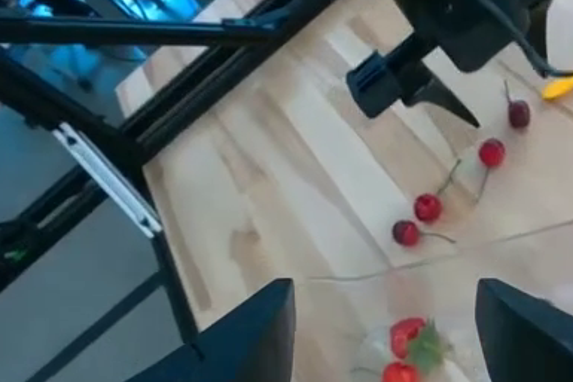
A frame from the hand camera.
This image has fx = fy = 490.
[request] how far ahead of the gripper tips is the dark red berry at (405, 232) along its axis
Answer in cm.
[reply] 26.4cm.
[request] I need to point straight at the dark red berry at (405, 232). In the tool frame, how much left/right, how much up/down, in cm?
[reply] Right: 3.1cm / down: 9.3cm.
